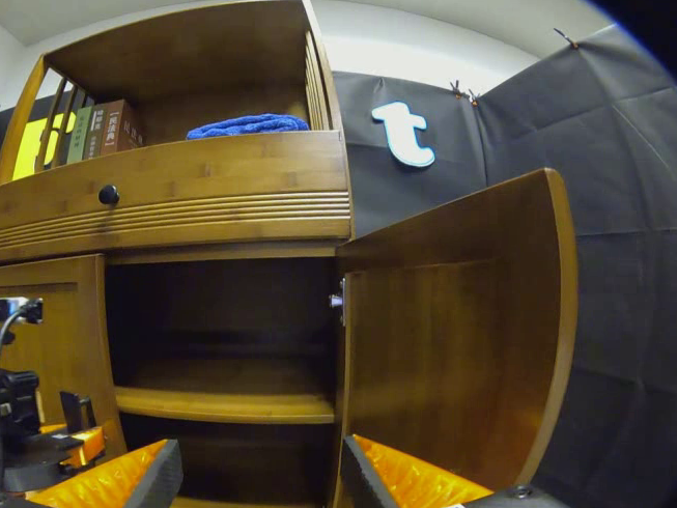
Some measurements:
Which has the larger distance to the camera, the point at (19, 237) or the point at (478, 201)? The point at (19, 237) is the farther one.
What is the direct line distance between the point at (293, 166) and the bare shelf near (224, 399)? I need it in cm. 35.1 centimeters or so.
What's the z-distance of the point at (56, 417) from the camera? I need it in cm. I'd estimate 26.7 centimeters.
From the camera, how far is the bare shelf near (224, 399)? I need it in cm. The depth is 38.4 centimeters.
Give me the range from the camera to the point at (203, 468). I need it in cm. It's about 53.1 centimeters away.
